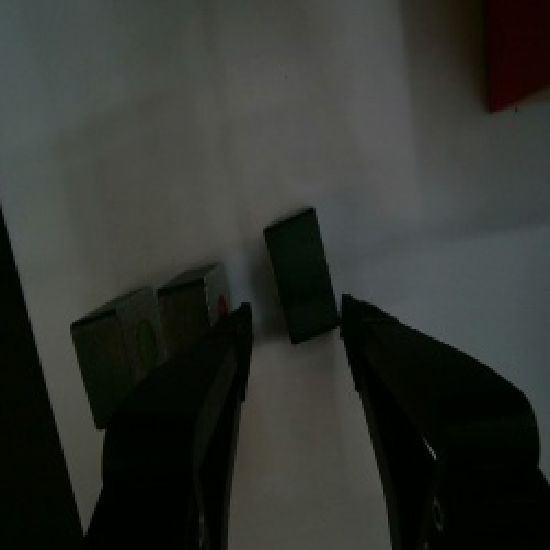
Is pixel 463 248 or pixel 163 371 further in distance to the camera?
pixel 463 248

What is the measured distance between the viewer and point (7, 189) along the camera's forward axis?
172 millimetres

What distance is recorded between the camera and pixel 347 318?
135 millimetres

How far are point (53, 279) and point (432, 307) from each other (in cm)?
19.5

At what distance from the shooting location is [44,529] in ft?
0.636

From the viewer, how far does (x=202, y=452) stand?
0.077m

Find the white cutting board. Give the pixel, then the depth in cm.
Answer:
(432, 213), 16.7 cm

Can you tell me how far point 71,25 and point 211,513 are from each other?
174 millimetres

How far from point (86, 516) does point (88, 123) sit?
160 millimetres

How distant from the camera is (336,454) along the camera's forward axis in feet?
0.605

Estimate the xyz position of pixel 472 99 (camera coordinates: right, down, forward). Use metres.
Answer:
(0.093, -0.062, 0.159)

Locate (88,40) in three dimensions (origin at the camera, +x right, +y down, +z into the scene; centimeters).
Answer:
(-9.0, -8.4, 16.3)

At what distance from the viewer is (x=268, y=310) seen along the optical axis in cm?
17.5

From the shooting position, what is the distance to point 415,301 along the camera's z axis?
0.569ft

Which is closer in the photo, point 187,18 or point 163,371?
point 163,371

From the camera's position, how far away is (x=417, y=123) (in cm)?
16.2

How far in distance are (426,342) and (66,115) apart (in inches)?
7.00
